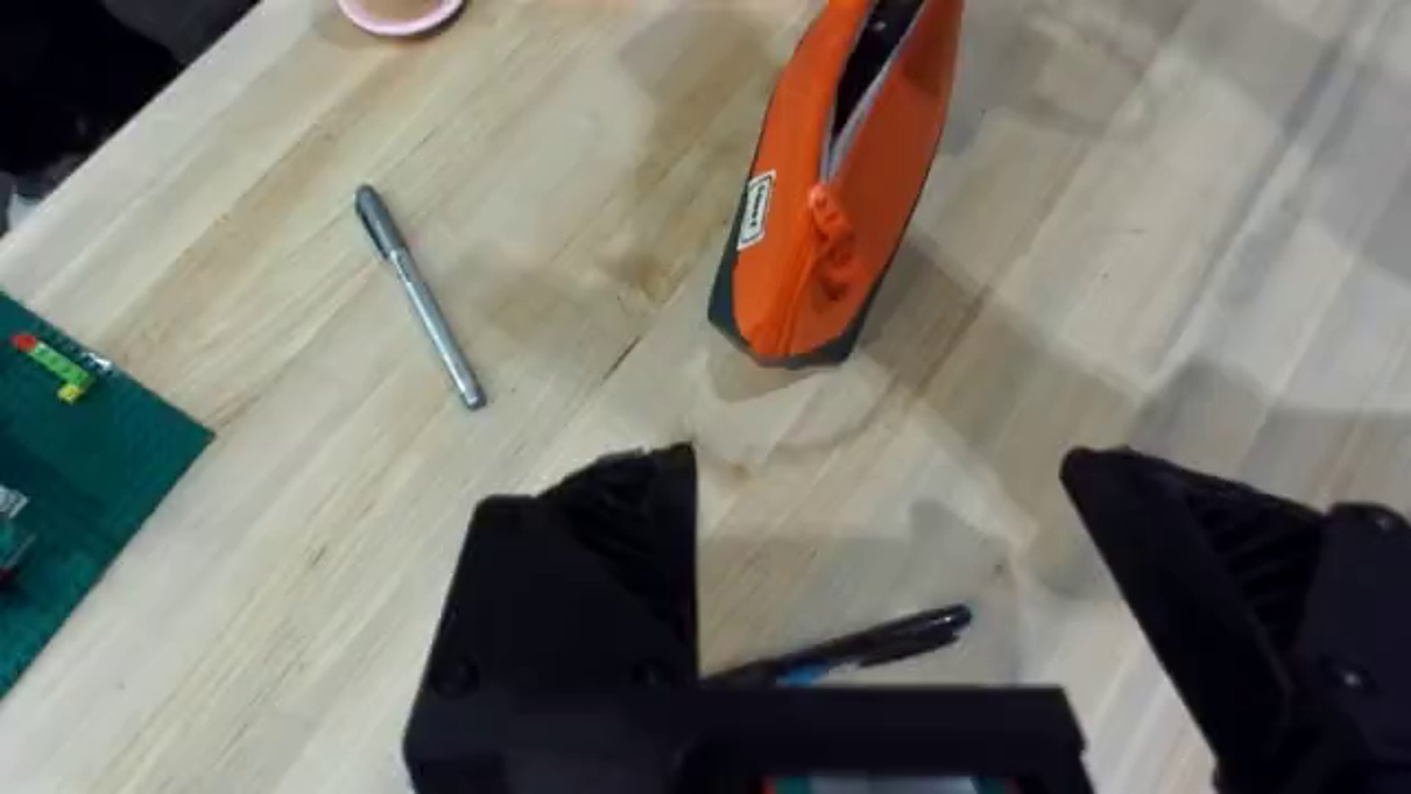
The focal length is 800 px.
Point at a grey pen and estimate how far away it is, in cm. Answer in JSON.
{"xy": [375, 212], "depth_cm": 42.8}
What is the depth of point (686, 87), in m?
0.46
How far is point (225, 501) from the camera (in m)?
0.40
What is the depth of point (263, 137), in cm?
45.5
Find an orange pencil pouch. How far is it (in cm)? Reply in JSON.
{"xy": [854, 120], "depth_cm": 34.3}
